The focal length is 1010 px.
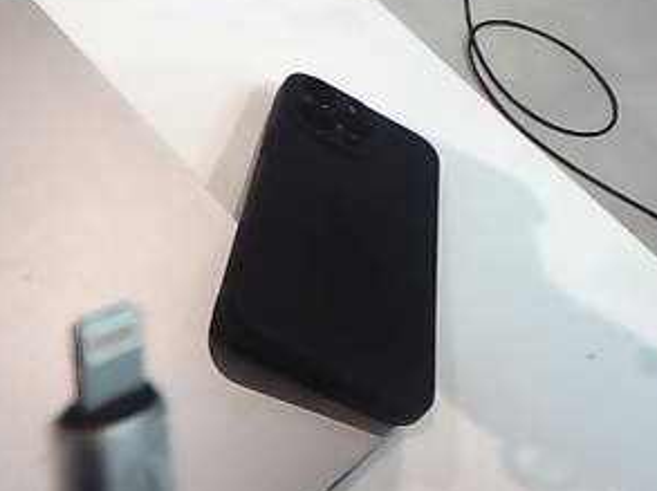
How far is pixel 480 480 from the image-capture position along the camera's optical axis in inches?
14.91

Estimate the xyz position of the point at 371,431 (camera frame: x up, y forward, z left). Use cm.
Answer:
(-6.1, 34.7, -1.4)

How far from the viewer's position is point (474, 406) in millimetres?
399

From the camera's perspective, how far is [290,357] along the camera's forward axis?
0.337m

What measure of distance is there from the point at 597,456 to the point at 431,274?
3.60 inches

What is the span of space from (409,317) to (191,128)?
0.404 feet

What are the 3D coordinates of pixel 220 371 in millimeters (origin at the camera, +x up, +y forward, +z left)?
(-41, 335, 35)

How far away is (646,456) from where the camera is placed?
16.45 inches

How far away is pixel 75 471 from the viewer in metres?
0.080

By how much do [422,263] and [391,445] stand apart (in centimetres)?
7.4

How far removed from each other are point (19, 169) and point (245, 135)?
114 millimetres

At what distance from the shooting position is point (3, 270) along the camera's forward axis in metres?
0.323

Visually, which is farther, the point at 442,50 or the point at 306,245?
the point at 442,50

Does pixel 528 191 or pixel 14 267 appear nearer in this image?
pixel 14 267

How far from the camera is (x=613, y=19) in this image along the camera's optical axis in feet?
6.664

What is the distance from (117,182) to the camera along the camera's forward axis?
36.4 centimetres

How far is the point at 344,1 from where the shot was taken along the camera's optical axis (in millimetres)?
525

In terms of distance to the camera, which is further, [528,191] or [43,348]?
[528,191]

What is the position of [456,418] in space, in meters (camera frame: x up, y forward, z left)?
(-0.064, 0.392, -0.047)

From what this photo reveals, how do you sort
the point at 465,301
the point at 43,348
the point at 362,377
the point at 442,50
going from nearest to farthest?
1. the point at 43,348
2. the point at 362,377
3. the point at 465,301
4. the point at 442,50

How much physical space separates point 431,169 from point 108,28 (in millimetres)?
157

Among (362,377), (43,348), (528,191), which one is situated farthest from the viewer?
(528,191)
